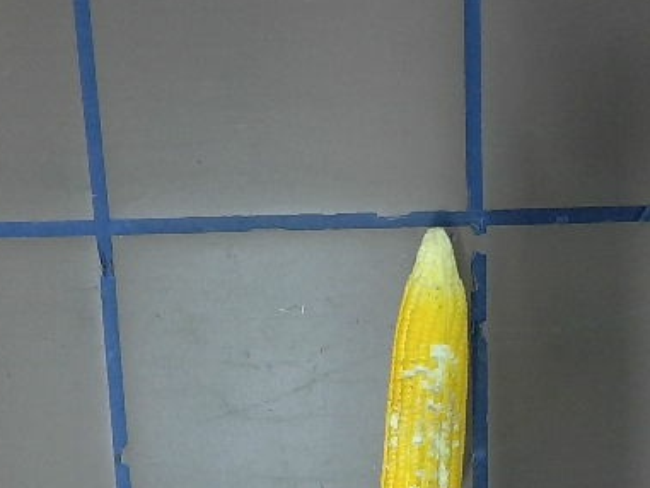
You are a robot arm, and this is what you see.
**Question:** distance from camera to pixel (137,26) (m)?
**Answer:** 0.511m

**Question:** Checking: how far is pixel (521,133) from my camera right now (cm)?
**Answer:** 48.8cm

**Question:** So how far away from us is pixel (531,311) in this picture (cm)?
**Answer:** 49.9cm

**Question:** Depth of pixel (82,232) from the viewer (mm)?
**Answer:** 529mm

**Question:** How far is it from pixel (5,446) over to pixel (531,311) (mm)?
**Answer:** 367mm

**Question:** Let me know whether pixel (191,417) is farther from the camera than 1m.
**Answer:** no

